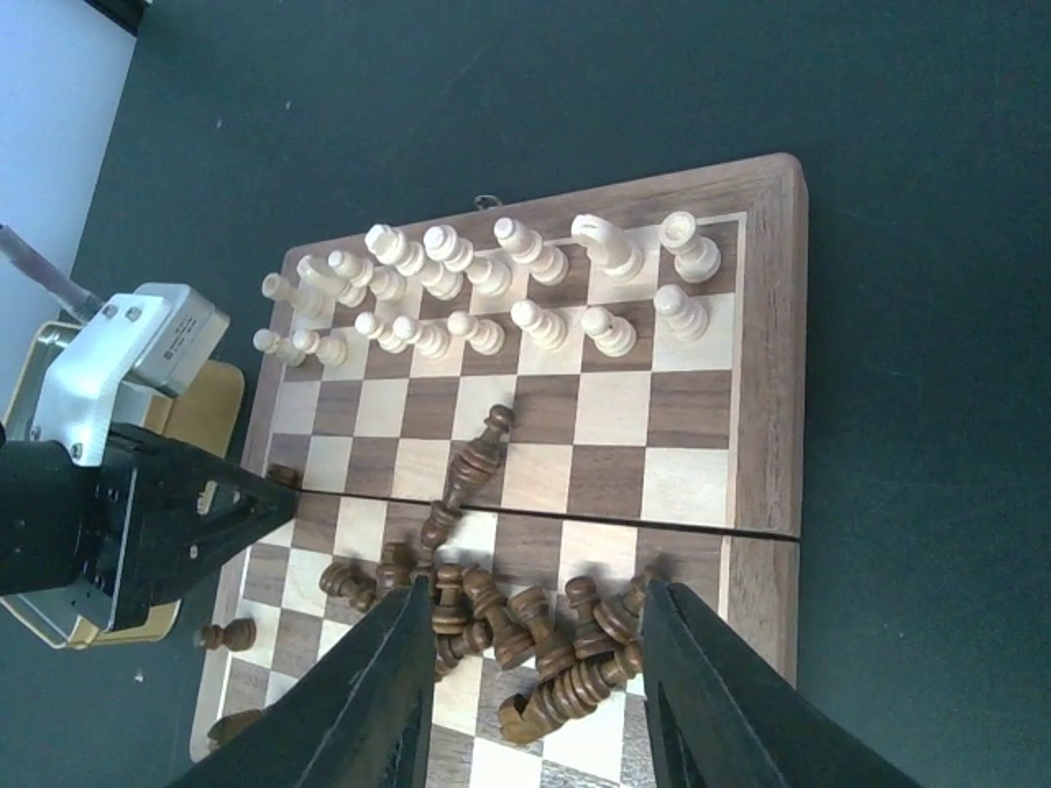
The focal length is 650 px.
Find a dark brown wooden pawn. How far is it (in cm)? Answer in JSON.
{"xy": [555, 655], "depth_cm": 22.7}
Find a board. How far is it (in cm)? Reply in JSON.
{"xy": [651, 455], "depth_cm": 24.1}
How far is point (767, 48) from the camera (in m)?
0.284
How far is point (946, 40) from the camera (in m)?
0.246
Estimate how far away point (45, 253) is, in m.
0.636
